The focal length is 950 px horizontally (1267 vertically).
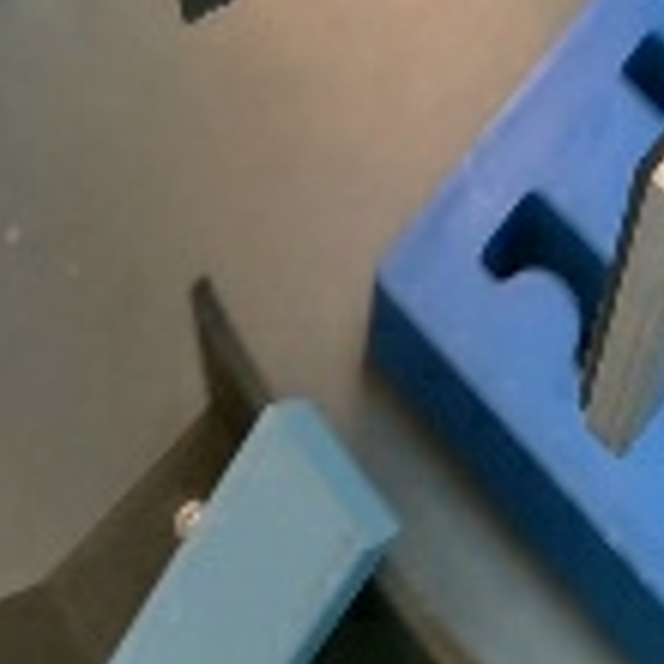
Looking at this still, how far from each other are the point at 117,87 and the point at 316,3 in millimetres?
88

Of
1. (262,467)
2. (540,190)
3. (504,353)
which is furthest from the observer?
(540,190)

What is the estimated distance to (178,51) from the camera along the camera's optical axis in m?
0.39

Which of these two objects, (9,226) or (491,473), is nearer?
(491,473)

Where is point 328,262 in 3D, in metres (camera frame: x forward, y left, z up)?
(0.362, 0.001, 0.020)

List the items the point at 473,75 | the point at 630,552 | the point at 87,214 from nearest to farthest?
the point at 630,552 → the point at 87,214 → the point at 473,75

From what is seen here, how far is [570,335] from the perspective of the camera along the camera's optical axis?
11.82 inches

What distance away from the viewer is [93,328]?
13.76 inches

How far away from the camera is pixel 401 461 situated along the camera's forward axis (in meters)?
0.34

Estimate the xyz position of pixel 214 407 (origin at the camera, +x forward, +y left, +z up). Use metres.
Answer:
(0.326, 0.040, -0.020)

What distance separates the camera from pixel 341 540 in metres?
0.24

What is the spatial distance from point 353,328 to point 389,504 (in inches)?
2.06

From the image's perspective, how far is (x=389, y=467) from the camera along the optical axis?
1.103ft

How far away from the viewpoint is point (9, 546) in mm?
323

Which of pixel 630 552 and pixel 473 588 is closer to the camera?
pixel 630 552

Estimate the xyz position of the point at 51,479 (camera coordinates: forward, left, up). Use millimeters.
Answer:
(331, 98, -39)

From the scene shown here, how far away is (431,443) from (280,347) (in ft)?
0.20

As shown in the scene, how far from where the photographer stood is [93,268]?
0.36 meters

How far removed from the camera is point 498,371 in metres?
0.29

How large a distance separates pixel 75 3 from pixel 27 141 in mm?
54

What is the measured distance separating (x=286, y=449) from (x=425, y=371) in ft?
0.26

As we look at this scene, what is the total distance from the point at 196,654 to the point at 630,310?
178 mm
